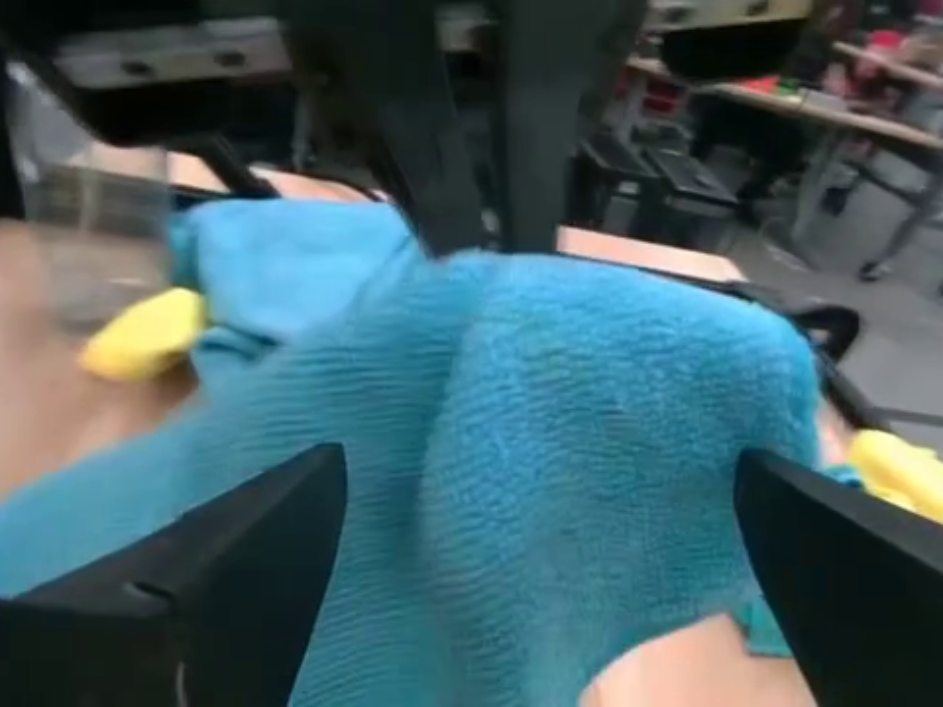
### Tell me how wide the yellow cloth seen at 142,342 is.
A) 2.3 centimetres
B) 4.3 centimetres
B)

### Of the two, the blue towel seen at 545,393 and the yellow cloth seen at 142,342, which is closest to the camera?
A) the yellow cloth
B) the blue towel
B)

### What's the overall length of the yellow cloth seen at 142,342?
A) 2.0 centimetres
B) 7.5 centimetres
C) 3.9 centimetres
B)

